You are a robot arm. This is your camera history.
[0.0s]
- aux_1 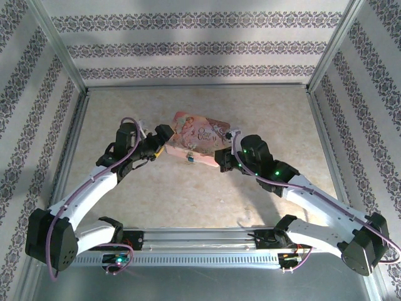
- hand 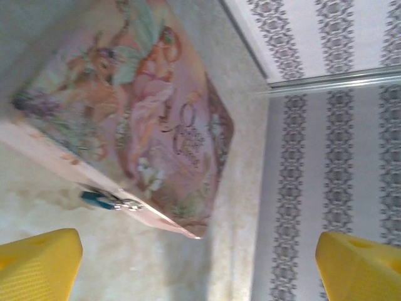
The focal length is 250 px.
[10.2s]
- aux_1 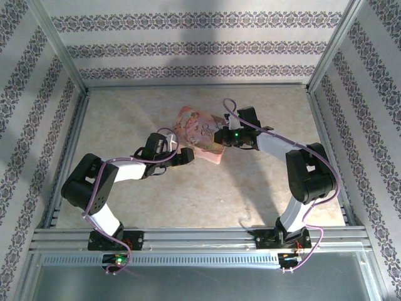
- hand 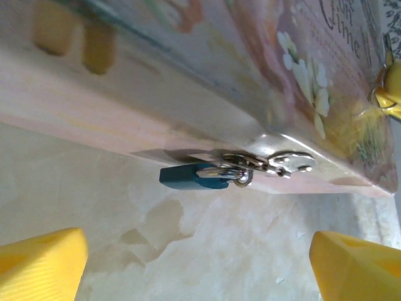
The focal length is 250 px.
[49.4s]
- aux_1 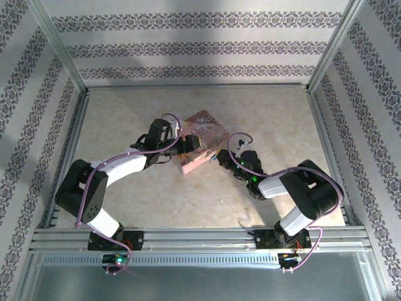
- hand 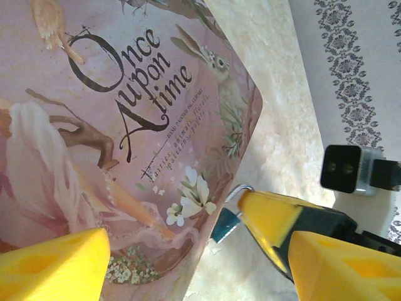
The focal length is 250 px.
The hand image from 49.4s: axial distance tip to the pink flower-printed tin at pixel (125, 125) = 4 centimetres
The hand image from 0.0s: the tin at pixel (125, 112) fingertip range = 14 centimetres
